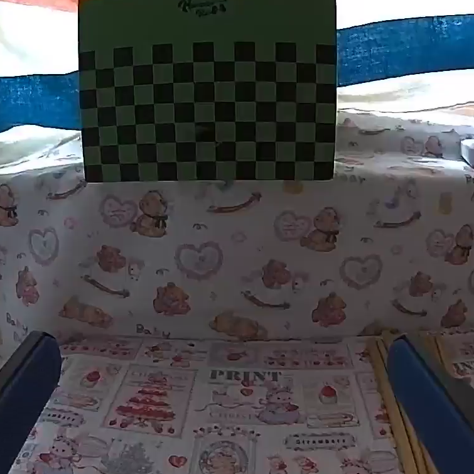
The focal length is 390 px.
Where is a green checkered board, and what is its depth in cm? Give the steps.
Position in the image: (218, 108)
Endpoints: (206, 39), (211, 180)
Apparent size = √((211 - 206)² + (180 - 39)²) = 141 px
Actual size ≈ 9.4 cm
Distance = focal length · actual size / apparent size = 390 · 9.4 / 141 = 26.0 cm
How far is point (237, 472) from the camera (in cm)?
18.7
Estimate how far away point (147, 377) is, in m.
0.27
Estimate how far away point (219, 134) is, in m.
0.25
